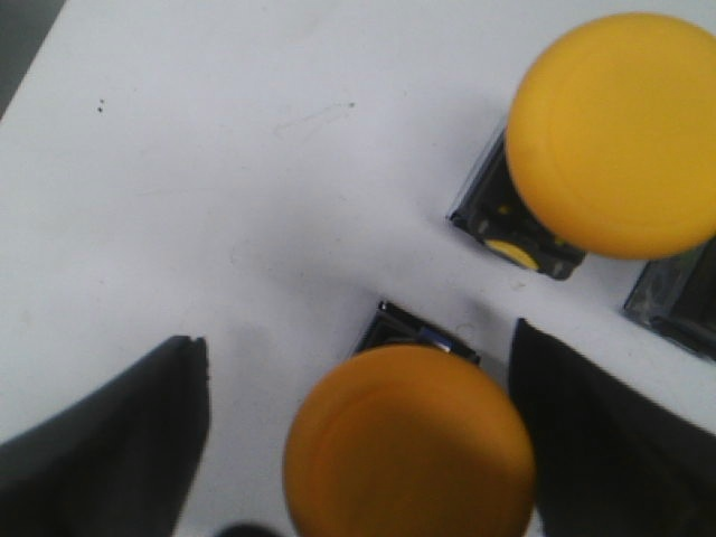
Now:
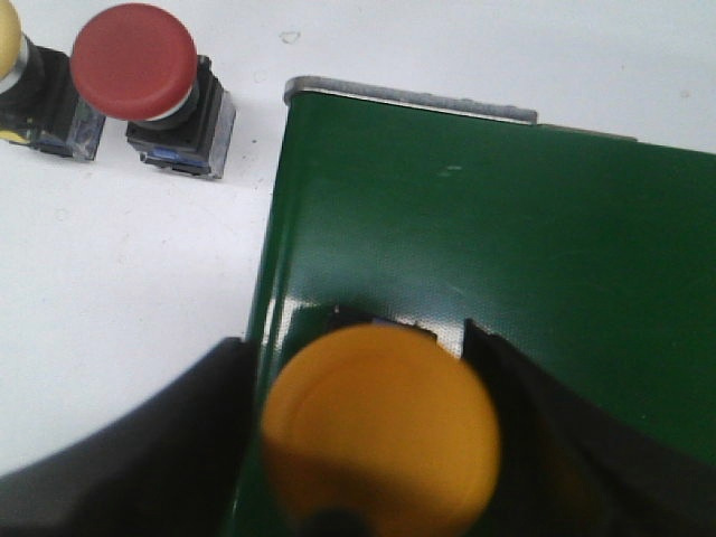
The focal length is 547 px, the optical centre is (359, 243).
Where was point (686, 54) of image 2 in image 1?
out of view
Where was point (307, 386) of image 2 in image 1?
moved
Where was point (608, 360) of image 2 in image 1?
out of view
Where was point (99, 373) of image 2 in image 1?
out of view
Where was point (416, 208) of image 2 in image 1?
out of view
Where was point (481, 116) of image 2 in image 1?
out of view
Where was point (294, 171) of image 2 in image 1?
out of view
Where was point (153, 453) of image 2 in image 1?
on the gripper
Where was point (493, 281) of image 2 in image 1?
out of view
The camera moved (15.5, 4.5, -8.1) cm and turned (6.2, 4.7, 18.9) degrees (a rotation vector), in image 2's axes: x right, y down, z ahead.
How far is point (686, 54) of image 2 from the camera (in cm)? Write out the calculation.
Match in image 1: out of view, so can't triangulate
Estimated depth ≈ 25.7 cm
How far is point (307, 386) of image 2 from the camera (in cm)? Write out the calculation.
Match in image 1: it moved, so can't triangulate
Estimated depth ≈ 9.1 cm
